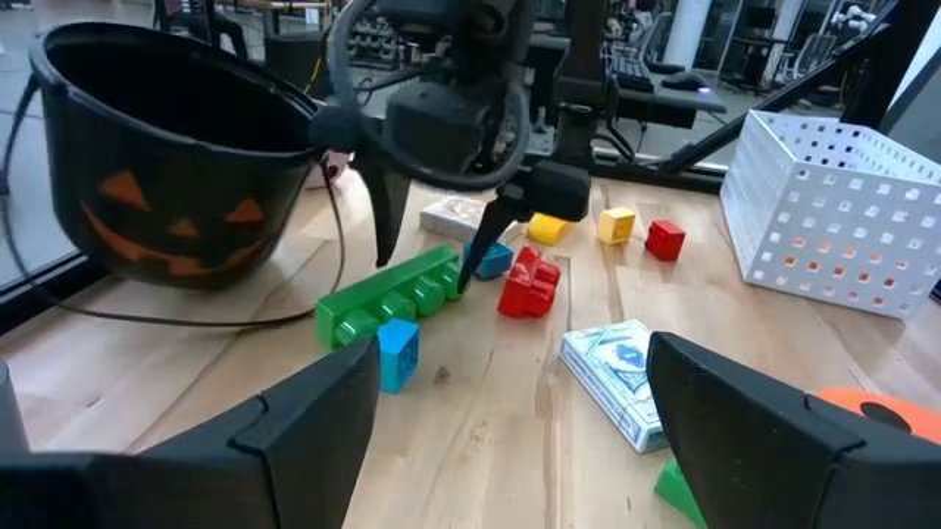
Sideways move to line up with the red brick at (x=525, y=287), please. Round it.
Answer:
1 inch to the right.
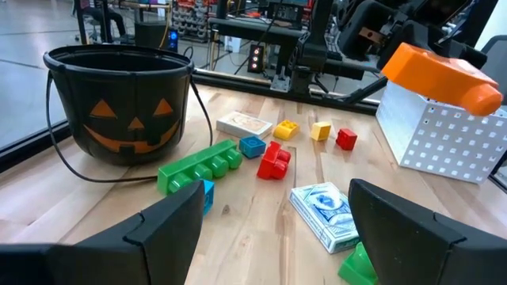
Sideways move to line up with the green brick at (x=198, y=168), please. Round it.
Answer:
3 inches to the left.
